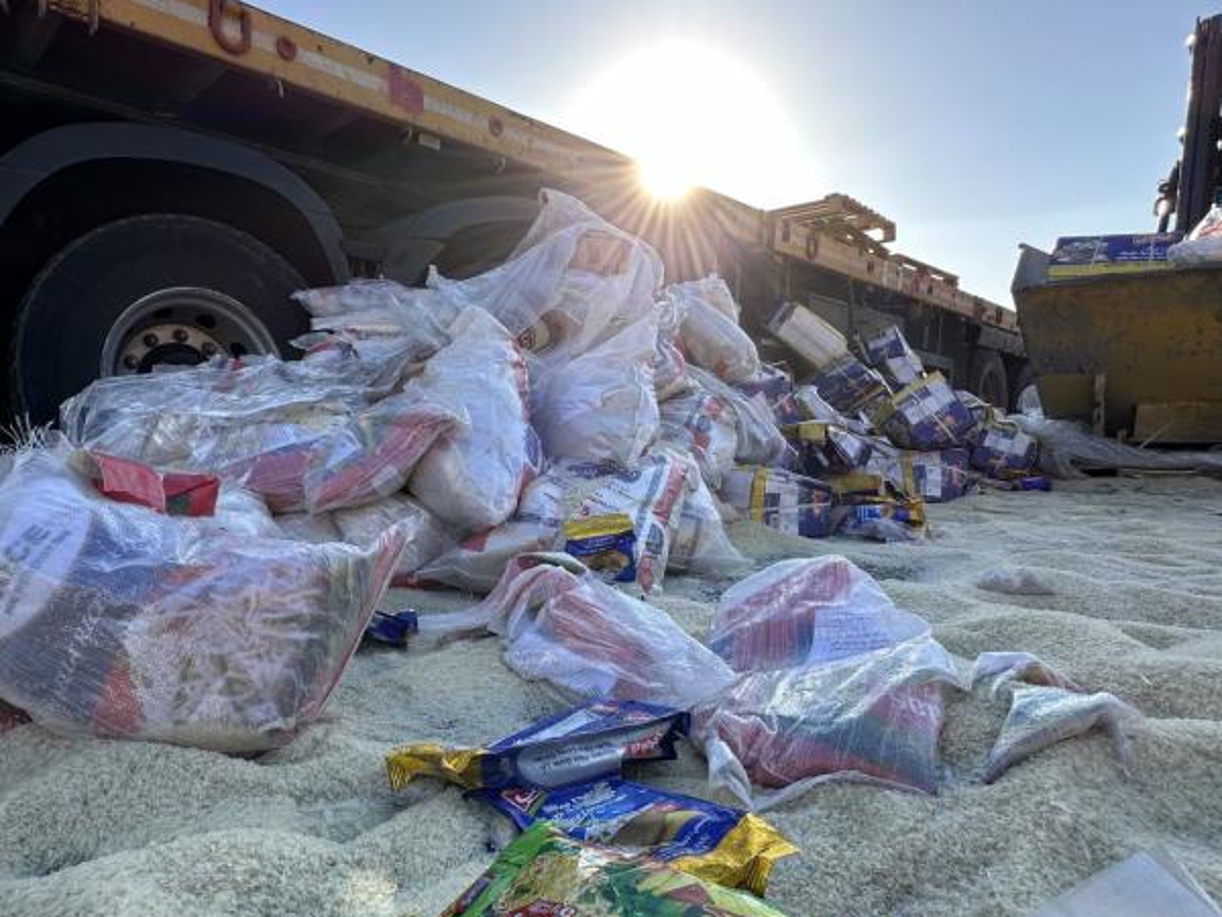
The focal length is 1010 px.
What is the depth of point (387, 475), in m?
2.735
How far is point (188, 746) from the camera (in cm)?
160.5
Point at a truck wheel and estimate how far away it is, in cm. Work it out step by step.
Location: (147, 306)
Edges: (11, 347), (290, 265)
Apparent size = sqrt((290 - 11)^2 + (347 - 265)^2) = 291 px
Physical size ≈ 96.0 cm
Distance from the camera = focal length * physical size / apparent size = 1010 * 96.0 / 291 = 333.2 cm
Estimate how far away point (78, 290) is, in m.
3.230
